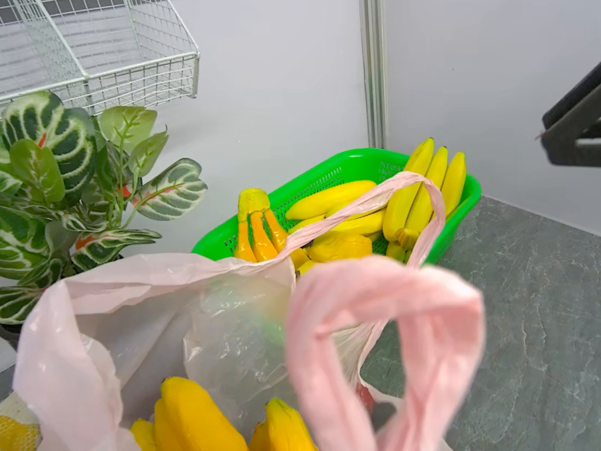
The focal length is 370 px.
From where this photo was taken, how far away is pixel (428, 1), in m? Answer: 0.644m
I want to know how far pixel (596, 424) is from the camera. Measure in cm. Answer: 31.5cm
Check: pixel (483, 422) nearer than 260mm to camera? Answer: no
